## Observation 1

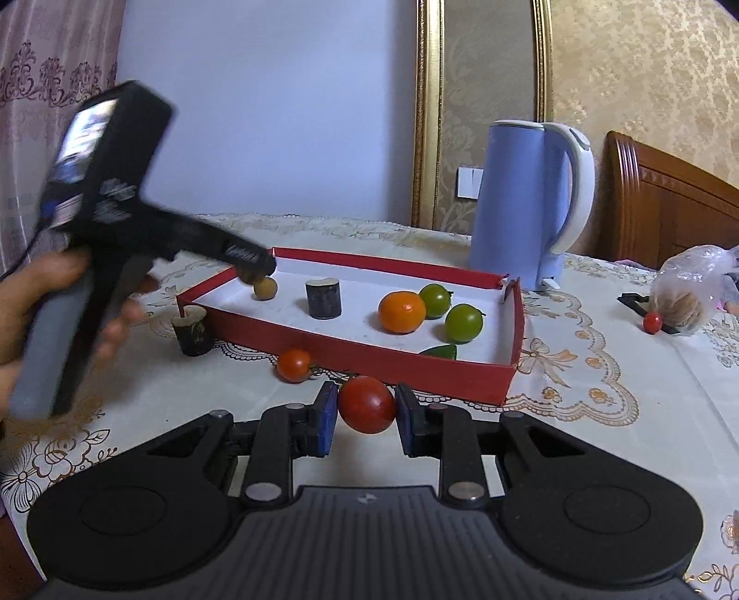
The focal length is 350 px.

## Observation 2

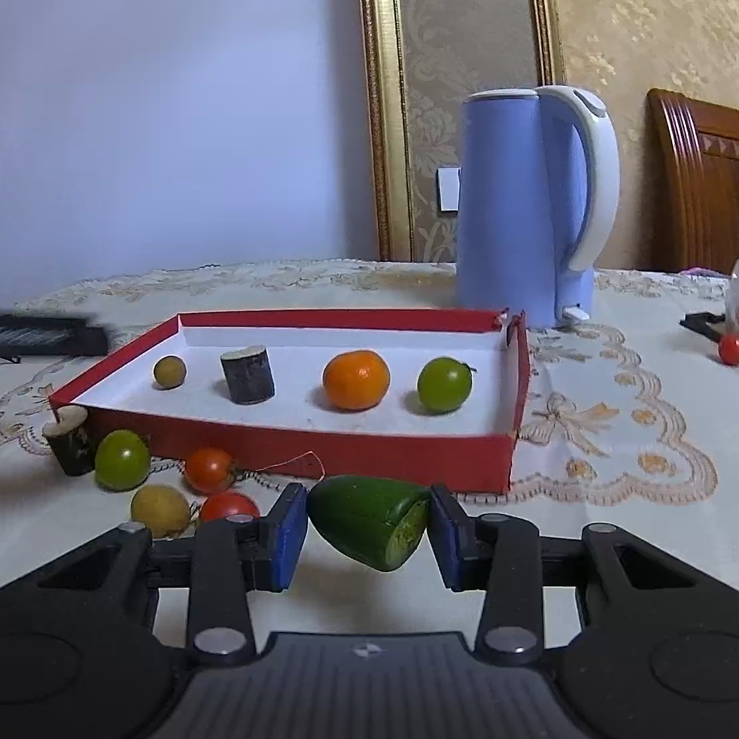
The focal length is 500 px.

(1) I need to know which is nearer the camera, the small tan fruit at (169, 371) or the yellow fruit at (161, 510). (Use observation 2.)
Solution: The yellow fruit.
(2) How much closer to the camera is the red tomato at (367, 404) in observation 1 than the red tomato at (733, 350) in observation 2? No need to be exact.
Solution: 21 cm.
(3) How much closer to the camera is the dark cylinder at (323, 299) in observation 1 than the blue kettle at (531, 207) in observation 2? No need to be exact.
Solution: 8 cm.
